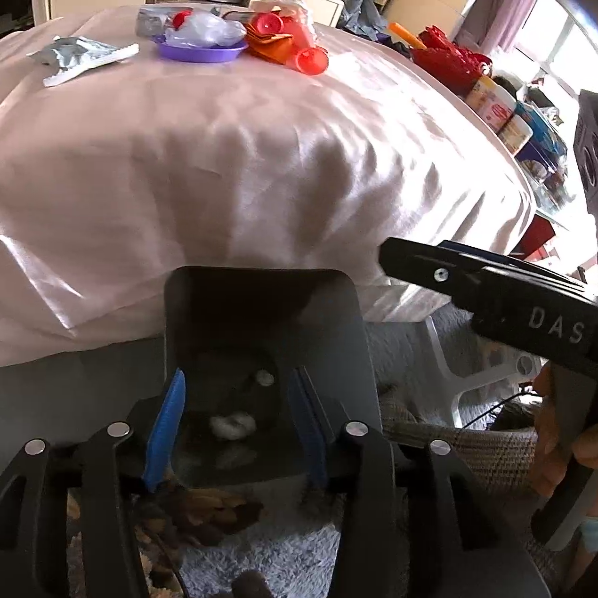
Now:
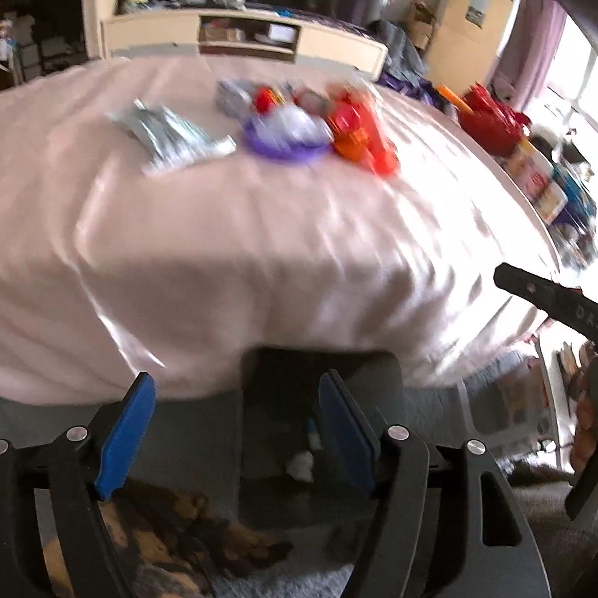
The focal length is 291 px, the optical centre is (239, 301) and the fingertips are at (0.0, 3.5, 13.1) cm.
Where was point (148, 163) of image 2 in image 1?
[51, 76]
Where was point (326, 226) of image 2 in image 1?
[230, 101]
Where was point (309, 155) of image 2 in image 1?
[224, 55]
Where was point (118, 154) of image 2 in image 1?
[27, 78]
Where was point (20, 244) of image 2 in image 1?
out of view
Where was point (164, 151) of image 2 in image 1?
[68, 64]
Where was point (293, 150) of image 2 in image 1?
[206, 51]
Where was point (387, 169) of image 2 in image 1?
[315, 68]
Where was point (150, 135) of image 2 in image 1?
[58, 56]
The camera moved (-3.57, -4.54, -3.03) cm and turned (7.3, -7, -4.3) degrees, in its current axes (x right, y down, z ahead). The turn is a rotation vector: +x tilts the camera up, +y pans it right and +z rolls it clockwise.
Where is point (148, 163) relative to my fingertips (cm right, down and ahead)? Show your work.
Match in image 1: (51, 76)
Lens distortion: too large to triangulate
Depth ≈ 19.5 cm
Right of the camera ≈ -6.9 cm
Down from the camera ≈ -10.5 cm
Offset = (right, down, depth) − fingertips = (-6.9, -10.5, 19.5) − (0.0, 3.5, 13.1) = (-6.9, -14.0, 6.4) cm
Would the fingertips close on that exact spot? no
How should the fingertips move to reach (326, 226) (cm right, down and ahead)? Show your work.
Match in image 1: (230, 101)
Lens distortion: too large to triangulate
Depth ≈ 17.9 cm
Right of the camera ≈ 5.7 cm
Down from the camera ≈ -4.9 cm
Offset = (right, down, depth) − fingertips = (5.7, -4.9, 17.9) − (0.0, 3.5, 13.1) = (5.7, -8.4, 4.8) cm
Would the fingertips close on that exact spot? no
